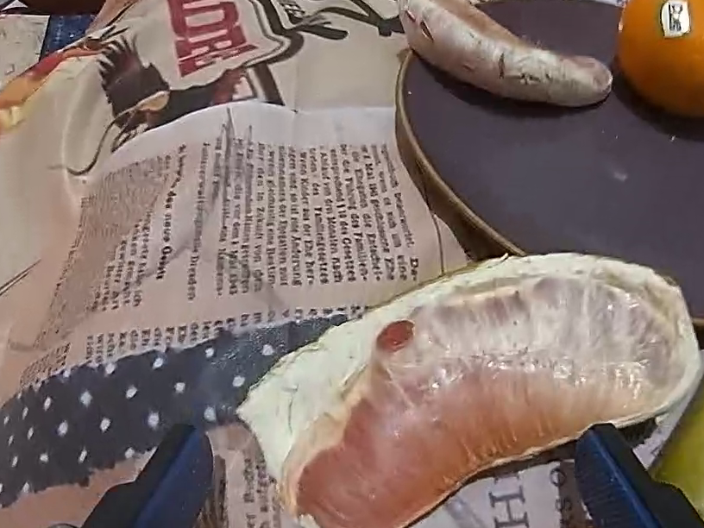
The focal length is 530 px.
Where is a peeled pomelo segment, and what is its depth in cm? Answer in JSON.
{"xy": [497, 361], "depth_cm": 12.3}
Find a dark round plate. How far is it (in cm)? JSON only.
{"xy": [698, 201], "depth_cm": 18.7}
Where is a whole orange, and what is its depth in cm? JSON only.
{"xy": [684, 49], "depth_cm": 18.1}
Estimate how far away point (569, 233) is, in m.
0.17
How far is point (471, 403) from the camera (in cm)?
12.1
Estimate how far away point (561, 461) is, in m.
0.13
